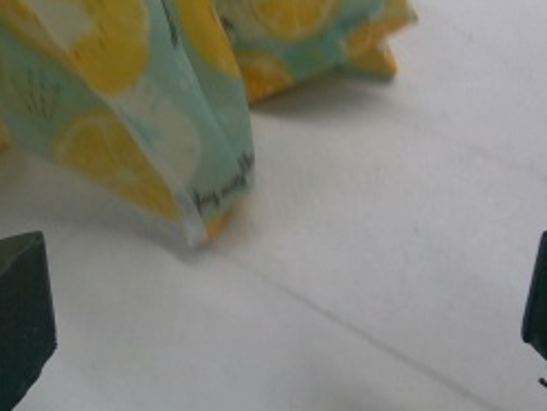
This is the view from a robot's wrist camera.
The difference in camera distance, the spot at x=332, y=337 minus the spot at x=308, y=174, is -3.8 centimeters.
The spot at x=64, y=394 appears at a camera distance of 14.5 centimeters.
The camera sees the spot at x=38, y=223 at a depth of 18.4 centimeters.
